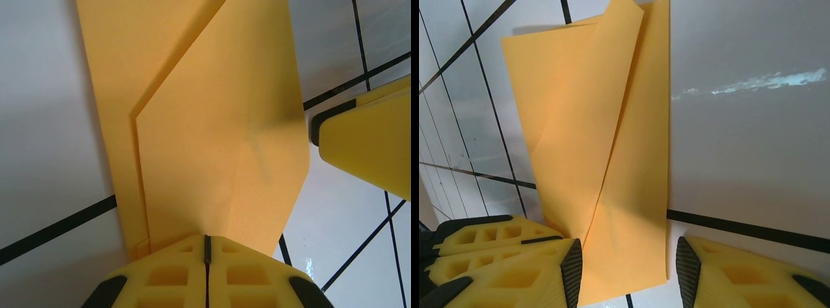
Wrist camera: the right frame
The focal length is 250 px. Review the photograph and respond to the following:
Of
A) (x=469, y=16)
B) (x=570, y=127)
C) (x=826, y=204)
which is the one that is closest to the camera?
(x=826, y=204)

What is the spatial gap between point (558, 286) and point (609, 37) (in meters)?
0.079

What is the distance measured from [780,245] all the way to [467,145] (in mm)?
265

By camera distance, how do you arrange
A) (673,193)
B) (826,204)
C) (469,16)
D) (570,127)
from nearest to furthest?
(826,204) < (673,193) < (570,127) < (469,16)

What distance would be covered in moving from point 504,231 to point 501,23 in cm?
11.4

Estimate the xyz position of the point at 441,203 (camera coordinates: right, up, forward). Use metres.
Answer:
(-0.340, -0.087, 0.466)

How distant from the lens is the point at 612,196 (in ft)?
0.362

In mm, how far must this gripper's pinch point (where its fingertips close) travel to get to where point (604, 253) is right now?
38

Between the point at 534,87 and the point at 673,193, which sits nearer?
the point at 673,193

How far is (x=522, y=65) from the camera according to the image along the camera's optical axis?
0.126 metres

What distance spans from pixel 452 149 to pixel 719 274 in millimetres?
317

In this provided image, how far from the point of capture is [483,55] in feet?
0.526

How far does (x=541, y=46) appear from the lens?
0.370 feet

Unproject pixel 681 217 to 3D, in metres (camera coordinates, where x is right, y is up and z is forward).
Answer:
(0.020, -0.022, 0.089)

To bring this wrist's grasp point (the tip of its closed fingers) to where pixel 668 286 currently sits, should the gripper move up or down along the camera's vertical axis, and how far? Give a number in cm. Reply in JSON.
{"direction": "down", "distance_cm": 2.0}

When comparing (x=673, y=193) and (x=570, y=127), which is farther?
(x=570, y=127)

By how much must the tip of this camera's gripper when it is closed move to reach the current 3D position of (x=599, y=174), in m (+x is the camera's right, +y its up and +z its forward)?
(-0.013, 0.027, 0.018)

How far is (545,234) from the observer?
14.2 centimetres

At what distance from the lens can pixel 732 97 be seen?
66 mm

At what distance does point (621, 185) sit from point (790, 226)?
0.197ft

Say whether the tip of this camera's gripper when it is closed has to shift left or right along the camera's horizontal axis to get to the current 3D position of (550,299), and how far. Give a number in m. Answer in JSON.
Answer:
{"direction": "left", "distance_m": 0.021}

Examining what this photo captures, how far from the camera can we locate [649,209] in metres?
0.098

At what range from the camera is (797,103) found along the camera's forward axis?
2.24 inches

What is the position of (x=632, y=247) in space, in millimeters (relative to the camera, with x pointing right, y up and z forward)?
(4, -40, 111)

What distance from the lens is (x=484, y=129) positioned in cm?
19.7

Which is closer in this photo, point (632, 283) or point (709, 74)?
point (709, 74)

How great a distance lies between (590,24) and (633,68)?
0.083ft
